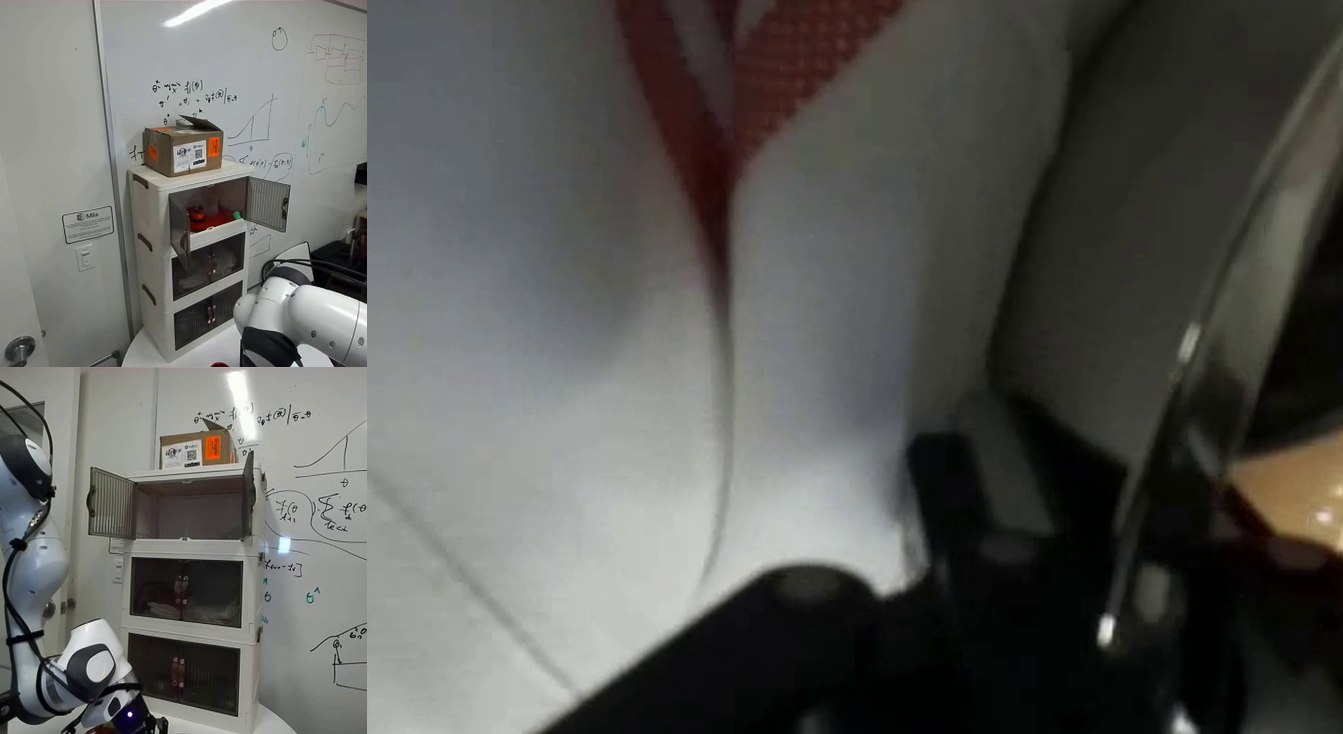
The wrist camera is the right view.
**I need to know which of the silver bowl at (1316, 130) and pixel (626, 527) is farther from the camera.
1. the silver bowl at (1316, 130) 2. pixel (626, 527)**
2

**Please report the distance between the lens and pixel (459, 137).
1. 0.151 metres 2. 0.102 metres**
1

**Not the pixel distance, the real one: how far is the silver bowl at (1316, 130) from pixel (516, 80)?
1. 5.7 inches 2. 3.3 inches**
2

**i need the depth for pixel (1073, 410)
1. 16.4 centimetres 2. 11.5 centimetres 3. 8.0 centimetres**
1

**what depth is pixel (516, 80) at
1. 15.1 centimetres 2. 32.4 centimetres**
1

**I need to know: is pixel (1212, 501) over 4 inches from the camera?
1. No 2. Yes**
2

